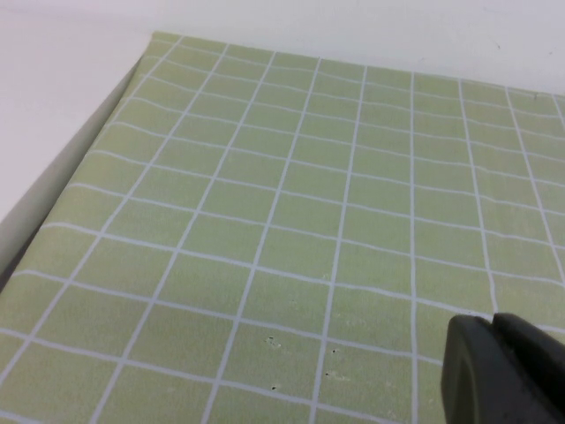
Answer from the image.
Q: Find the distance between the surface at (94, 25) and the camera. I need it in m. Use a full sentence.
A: Seen from the camera, the surface at (94, 25) lies at a depth of 0.578 meters.
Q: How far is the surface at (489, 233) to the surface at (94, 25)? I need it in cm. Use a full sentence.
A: Going straight from the surface at (489, 233) to the surface at (94, 25) covers 45.6 centimeters.
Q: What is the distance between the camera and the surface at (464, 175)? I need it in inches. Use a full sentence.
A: The surface at (464, 175) appears at a camera distance of 17.1 inches.
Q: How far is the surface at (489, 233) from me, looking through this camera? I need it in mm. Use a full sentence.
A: The z-distance from the camera to the surface at (489, 233) is 381 millimeters.
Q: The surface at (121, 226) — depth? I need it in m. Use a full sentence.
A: The camera is separated from the surface at (121, 226) by 0.349 meters.
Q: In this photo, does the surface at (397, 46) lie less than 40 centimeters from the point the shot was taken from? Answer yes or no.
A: No
